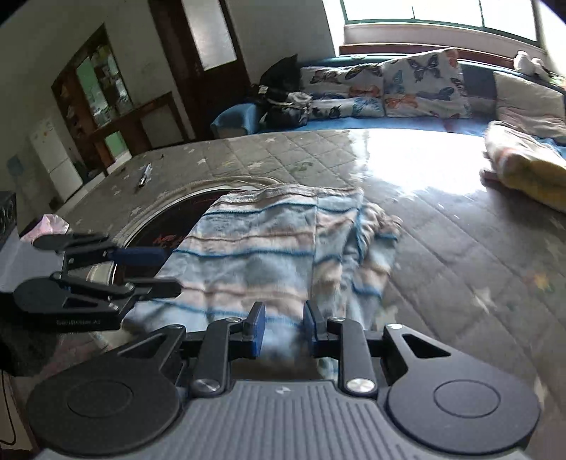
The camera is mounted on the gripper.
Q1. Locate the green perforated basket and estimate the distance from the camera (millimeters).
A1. no green perforated basket in this image

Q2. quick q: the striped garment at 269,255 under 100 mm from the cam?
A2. no

